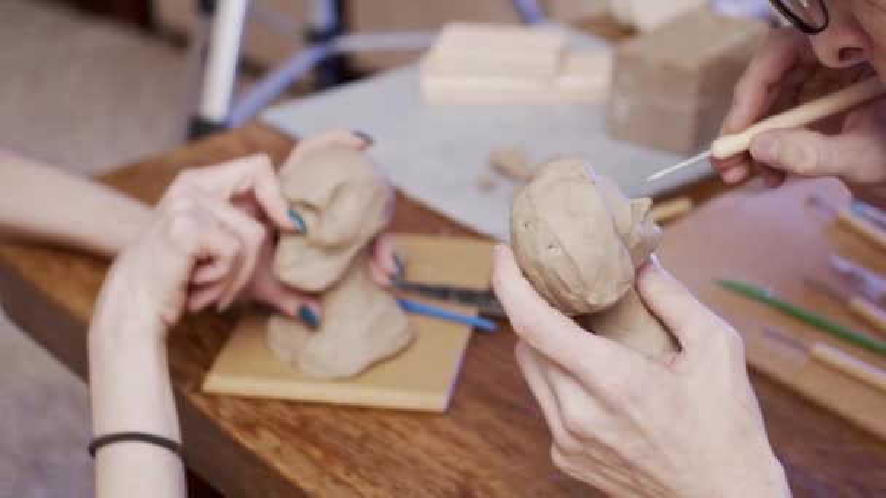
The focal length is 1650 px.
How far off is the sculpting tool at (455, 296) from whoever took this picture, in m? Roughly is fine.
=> ~1.05 meters.
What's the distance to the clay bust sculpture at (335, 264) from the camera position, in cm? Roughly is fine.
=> ~100 centimeters.
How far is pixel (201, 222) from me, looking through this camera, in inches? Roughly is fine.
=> ~39 inches.
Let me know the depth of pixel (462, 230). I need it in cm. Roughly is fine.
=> ~115 centimeters.
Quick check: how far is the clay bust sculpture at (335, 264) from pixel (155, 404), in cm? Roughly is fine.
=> ~14 centimeters.
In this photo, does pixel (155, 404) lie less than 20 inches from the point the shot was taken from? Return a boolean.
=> False
